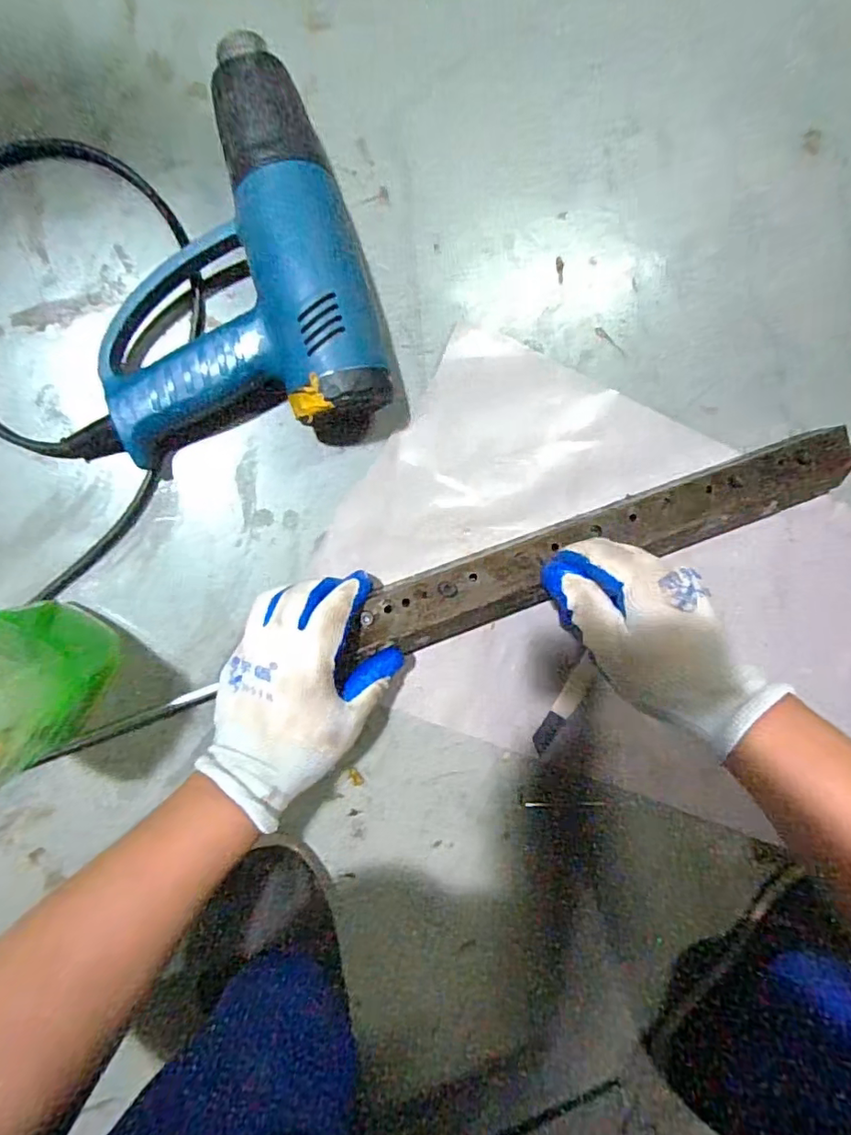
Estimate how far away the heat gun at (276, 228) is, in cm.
38.0
